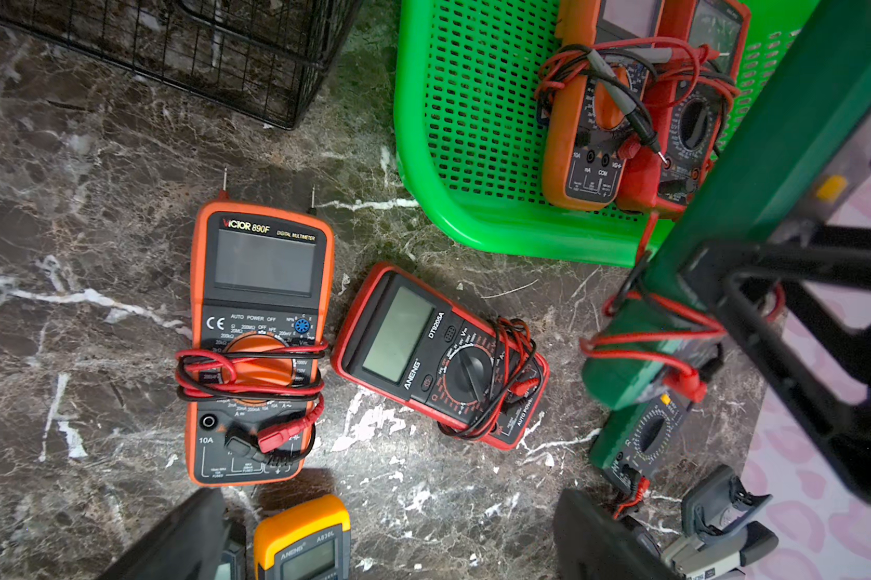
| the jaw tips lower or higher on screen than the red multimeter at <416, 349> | Lower. |
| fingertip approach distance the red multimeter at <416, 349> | 0.16 m. |
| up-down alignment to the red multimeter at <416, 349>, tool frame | Down 0.06 m. |
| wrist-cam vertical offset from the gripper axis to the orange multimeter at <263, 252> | Up 0.02 m. |
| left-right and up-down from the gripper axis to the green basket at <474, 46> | Right 0.07 m, then up 0.14 m. |
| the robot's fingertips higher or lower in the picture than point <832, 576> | Higher. |
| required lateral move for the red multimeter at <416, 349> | Right. |
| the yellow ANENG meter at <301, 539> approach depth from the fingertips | 0.09 m. |
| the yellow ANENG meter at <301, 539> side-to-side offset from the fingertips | Left 0.06 m. |
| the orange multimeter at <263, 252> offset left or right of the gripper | Left 0.07 m. |
